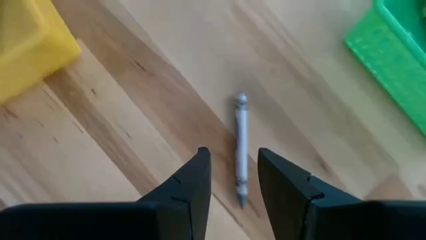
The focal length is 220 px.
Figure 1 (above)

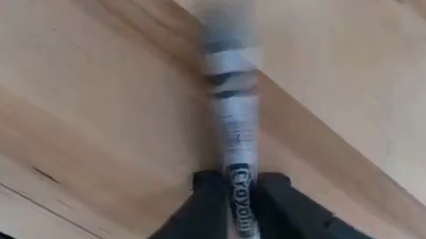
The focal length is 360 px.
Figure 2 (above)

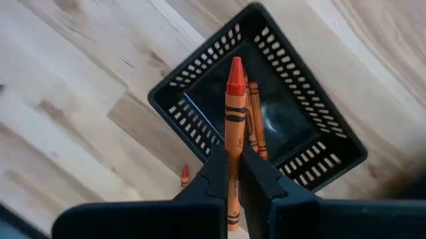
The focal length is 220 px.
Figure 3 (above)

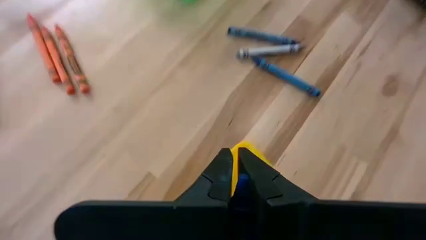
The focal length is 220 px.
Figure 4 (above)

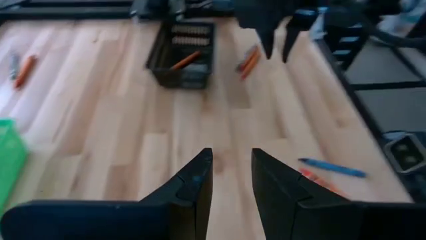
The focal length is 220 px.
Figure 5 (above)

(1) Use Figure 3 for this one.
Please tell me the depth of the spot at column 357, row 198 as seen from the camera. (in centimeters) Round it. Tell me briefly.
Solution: About 25cm from the camera.
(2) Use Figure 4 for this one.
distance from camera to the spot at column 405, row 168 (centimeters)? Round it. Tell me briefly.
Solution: 25cm.
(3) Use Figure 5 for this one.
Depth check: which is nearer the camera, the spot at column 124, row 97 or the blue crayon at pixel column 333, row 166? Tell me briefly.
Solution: Looks like the blue crayon at pixel column 333, row 166.
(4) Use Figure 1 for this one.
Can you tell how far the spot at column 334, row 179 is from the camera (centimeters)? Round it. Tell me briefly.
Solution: Close to 17cm.
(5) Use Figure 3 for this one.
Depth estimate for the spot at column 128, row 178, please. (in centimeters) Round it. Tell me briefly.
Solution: Roughly 25cm.
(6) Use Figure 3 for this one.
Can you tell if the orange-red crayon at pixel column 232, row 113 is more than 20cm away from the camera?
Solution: Nope
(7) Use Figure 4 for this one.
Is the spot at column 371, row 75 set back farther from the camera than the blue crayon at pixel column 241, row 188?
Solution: Yep
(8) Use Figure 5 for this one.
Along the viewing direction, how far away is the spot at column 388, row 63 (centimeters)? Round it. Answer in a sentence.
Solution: The spot at column 388, row 63 sits about 179cm away.
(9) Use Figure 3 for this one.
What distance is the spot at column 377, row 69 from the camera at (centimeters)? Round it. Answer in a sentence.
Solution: I'd say 21cm.
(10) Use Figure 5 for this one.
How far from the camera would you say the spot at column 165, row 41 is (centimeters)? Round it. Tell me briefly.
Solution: Maybe 43cm.
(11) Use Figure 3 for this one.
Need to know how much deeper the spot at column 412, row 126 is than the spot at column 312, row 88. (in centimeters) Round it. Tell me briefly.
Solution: About 5cm further away.
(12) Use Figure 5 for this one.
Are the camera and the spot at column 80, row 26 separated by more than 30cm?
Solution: Yep
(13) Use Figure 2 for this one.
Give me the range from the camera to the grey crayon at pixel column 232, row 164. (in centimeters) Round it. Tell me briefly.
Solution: About 8cm.
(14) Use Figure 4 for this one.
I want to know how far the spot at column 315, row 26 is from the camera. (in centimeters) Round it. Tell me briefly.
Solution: About 29cm from the camera.
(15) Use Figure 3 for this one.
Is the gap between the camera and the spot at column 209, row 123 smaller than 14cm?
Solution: Nope
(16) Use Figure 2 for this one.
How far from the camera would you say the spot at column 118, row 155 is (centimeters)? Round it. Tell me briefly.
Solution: 8cm from the camera.
